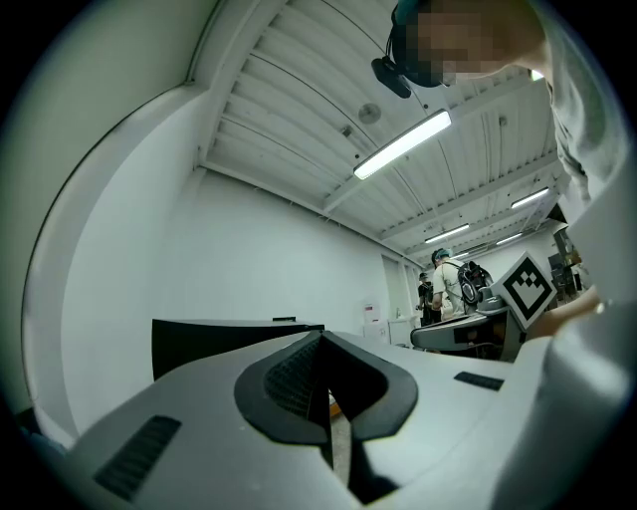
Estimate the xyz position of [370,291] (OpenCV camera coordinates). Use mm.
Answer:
(1046, 745, 2995)

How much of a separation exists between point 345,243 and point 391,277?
1.97m

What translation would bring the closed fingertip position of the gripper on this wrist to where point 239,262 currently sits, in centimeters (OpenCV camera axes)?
(-89.6, 2.2, 141.9)

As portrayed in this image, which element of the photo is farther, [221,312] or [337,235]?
[337,235]

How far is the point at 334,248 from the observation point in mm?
2656

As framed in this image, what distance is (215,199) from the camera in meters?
1.51

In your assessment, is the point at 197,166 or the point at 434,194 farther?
the point at 434,194

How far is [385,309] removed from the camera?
125.87 inches

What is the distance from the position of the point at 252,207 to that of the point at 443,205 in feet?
11.83

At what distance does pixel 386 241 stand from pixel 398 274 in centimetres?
126.0

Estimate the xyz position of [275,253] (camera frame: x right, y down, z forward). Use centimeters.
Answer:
(-57.5, -2.7, 186.2)

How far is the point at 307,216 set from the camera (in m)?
2.45

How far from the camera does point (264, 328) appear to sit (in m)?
0.28

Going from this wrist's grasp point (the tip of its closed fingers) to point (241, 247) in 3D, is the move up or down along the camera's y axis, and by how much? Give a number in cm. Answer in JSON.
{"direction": "up", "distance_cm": 14.6}

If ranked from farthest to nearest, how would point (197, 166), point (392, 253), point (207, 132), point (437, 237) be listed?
point (392, 253) > point (437, 237) > point (197, 166) > point (207, 132)

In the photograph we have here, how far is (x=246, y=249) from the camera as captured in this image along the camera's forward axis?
1.62 meters

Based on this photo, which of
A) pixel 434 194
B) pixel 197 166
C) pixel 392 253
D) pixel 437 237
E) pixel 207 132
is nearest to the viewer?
pixel 207 132

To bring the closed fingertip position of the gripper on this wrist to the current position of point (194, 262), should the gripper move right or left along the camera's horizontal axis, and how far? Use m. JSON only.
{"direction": "left", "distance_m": 1.235}

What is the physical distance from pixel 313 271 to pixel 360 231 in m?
1.57

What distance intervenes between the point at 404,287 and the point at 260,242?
4212mm

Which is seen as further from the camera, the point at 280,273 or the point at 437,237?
the point at 437,237

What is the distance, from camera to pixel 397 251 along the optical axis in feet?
13.71

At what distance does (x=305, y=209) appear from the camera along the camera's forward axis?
8.131 feet

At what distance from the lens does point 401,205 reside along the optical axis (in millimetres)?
2705

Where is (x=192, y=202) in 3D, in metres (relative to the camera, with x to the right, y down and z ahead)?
(-1.385, -0.575, 1.290)

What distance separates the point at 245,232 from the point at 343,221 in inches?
70.94

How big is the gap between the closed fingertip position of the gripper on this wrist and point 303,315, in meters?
1.89
